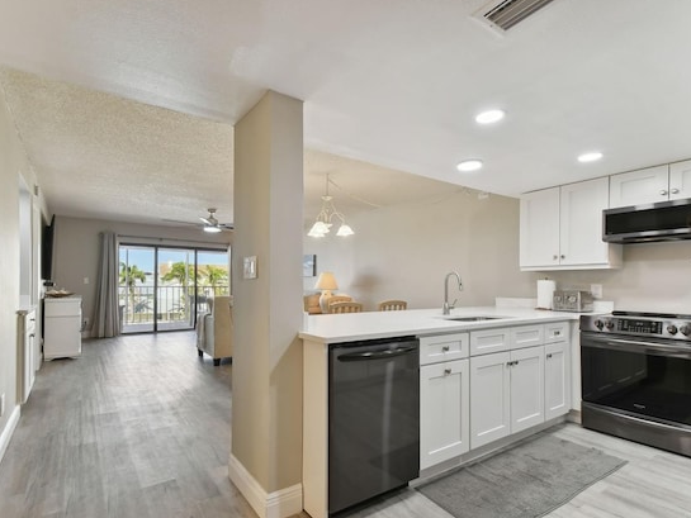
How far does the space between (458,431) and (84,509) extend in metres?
2.13

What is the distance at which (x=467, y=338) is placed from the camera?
2413 millimetres

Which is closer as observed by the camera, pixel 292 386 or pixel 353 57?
pixel 353 57

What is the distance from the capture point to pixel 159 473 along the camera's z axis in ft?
7.40

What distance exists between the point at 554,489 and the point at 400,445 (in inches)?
39.3

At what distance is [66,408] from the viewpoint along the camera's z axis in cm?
333

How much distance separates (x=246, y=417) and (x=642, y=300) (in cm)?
352

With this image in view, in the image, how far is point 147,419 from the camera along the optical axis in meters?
3.11

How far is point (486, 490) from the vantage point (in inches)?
85.7

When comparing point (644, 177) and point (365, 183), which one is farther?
point (365, 183)

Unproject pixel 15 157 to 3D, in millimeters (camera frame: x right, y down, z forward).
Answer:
(-2762, -849, 2982)

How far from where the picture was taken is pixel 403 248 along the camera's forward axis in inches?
236

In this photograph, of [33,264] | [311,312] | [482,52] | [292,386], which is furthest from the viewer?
[311,312]

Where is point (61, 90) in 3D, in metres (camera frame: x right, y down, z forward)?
(-1.95, -1.16, 2.46)

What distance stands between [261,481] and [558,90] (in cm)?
256

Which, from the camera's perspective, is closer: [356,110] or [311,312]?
[356,110]

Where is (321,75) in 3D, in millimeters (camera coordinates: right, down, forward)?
(-121, -894, 1802)

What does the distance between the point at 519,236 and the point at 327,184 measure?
235 cm

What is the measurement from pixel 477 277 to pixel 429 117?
296 cm

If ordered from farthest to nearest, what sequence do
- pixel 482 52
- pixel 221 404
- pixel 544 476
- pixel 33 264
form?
pixel 33 264 → pixel 221 404 → pixel 544 476 → pixel 482 52

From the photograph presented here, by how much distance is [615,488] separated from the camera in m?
2.26

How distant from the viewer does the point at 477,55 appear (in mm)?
1662

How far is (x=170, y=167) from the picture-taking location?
162 inches
